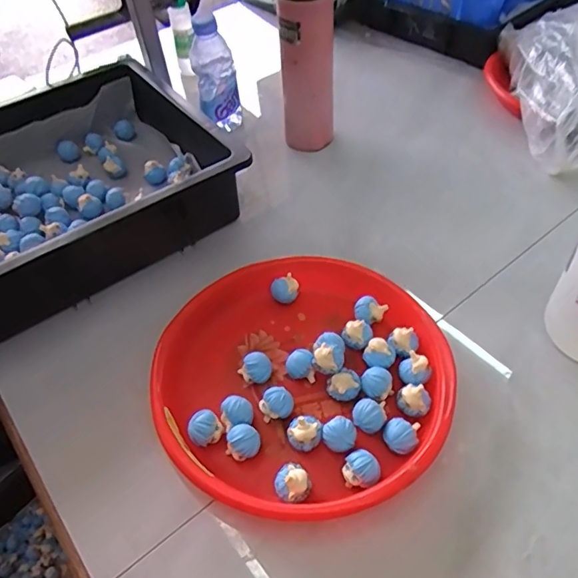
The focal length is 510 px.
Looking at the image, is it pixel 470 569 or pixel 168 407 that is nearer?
pixel 470 569

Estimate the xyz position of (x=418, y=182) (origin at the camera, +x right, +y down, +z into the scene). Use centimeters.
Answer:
(16.2, -13.3, 63.6)

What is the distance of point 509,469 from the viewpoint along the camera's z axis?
16.13 inches

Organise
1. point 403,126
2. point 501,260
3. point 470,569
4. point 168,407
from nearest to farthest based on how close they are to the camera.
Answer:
1. point 470,569
2. point 168,407
3. point 501,260
4. point 403,126

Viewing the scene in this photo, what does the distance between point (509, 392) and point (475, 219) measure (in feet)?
0.72

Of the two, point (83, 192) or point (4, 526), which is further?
point (4, 526)

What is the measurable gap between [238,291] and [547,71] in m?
0.48

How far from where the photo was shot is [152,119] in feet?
2.47

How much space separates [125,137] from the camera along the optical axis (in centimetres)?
72.3

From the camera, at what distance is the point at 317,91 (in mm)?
632

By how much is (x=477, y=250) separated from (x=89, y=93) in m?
0.53

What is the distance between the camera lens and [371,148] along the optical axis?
0.69 m

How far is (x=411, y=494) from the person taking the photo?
0.40 metres

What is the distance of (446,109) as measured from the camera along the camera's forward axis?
74.3cm

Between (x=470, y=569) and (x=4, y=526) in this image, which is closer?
(x=470, y=569)

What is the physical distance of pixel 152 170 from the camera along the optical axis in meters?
0.64

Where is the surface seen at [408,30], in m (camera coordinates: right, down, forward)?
(0.202, -0.437, 0.861)

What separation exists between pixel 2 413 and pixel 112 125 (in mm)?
422

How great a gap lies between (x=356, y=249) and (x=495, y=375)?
7.87 inches

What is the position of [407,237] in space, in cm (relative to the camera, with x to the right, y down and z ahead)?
(13.6, -5.9, 58.2)

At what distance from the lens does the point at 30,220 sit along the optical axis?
1.930 ft

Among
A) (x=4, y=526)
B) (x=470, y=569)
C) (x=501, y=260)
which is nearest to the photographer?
(x=470, y=569)

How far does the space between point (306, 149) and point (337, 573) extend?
1.658ft
